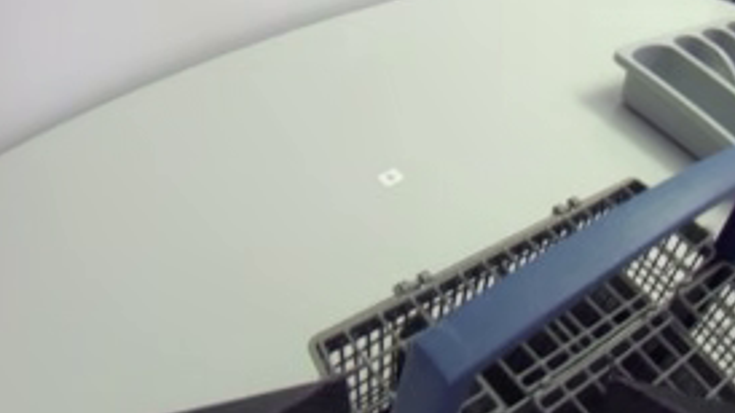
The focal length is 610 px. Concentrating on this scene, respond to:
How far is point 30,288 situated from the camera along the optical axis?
1.374ft

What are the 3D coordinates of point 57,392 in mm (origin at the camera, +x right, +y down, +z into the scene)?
(-213, 118, 359)

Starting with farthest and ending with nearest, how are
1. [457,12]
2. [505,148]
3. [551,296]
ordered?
[457,12] > [505,148] > [551,296]

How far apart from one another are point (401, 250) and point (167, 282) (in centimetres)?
17.4

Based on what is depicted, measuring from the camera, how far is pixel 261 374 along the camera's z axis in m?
0.375

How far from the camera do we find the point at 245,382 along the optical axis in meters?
0.370

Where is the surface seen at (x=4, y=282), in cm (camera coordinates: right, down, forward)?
(-29.3, 5.3, 42.1)

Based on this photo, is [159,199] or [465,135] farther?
[465,135]

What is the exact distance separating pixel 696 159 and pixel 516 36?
10.19 inches

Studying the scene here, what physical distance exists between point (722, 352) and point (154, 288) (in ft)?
1.209

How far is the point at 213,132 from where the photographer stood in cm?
54.3

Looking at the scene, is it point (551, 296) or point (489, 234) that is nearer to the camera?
point (551, 296)

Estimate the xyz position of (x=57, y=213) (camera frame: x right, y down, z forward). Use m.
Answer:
(-0.266, 0.001, 0.472)

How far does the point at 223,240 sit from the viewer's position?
1.489ft

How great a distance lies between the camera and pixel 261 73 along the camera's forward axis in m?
0.609

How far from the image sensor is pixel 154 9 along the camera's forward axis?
572 mm

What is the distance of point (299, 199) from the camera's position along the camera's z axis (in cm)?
48.5

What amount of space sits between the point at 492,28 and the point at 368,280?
1.321 feet

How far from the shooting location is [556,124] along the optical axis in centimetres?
56.3

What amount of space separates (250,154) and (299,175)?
53 mm

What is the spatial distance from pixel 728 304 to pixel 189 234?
37.3cm

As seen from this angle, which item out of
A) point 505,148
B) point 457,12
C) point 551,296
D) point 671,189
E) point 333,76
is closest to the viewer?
point 551,296

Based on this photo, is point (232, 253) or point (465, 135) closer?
point (232, 253)
